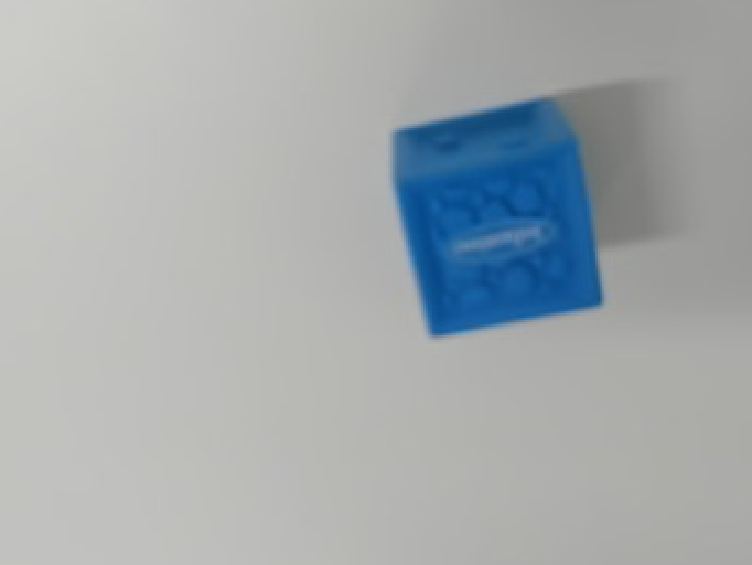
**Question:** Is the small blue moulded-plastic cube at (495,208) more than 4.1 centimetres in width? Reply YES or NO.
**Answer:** YES.

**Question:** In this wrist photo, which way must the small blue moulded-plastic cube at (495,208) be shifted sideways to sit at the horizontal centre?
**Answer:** left

